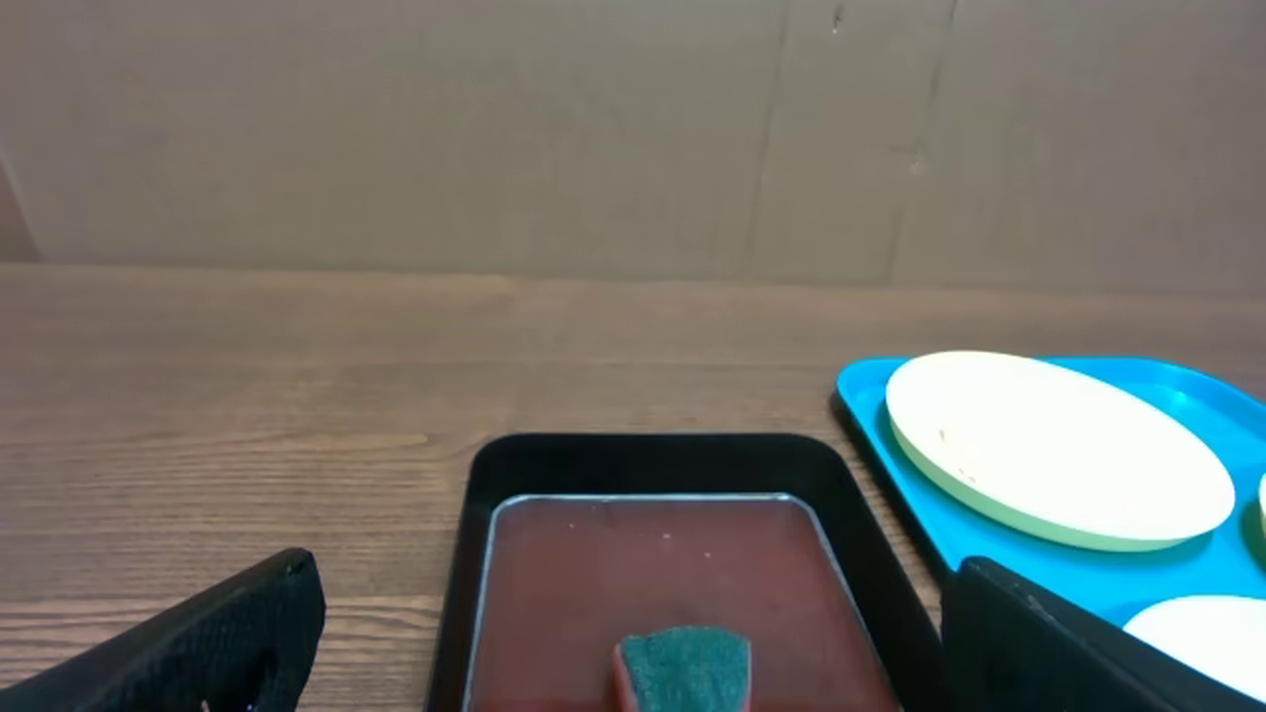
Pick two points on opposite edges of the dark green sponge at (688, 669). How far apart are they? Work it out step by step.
Real size ≈ 4.9 cm
Endpoints: (618, 669), (750, 669)
Size in pixels = 750 - 618 = 132 px
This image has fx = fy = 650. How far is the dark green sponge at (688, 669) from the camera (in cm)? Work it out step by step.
Depth = focal length * real size / size in pixels = 650 * 4.9 / 132 = 24.1 cm
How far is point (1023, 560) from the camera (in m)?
0.329
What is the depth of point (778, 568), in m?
0.314
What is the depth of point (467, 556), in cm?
29.1
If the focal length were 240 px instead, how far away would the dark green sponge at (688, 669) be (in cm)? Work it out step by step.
Depth = focal length * real size / size in pixels = 240 * 4.9 / 132 = 8.9 cm
